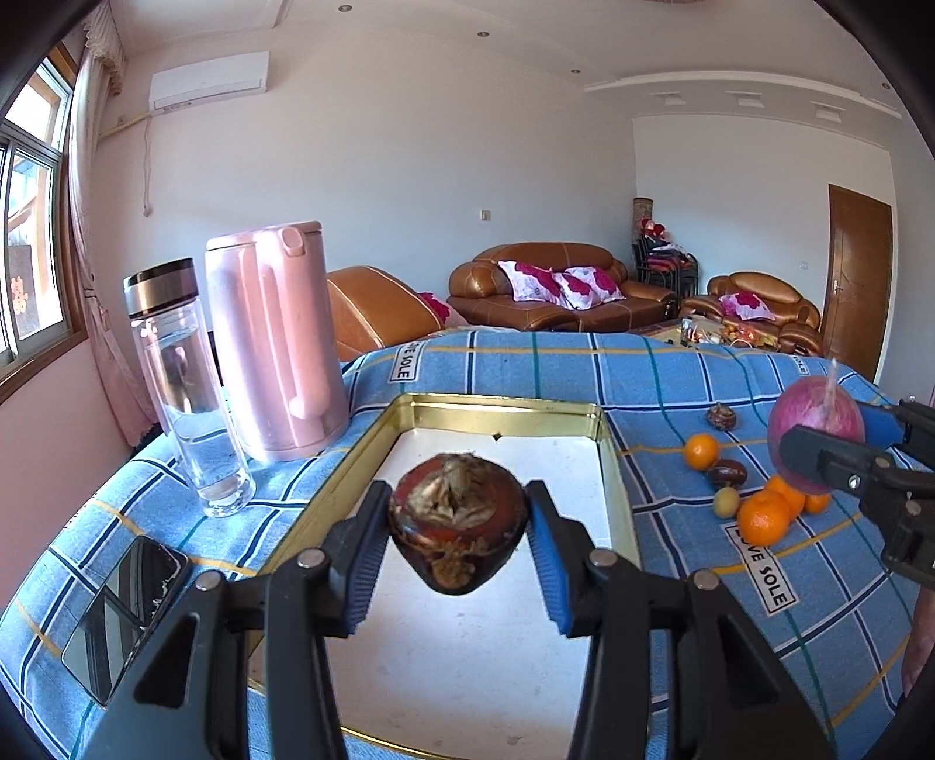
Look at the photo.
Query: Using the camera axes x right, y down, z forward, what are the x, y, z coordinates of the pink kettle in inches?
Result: (-6.2, -3.7, 10.1)
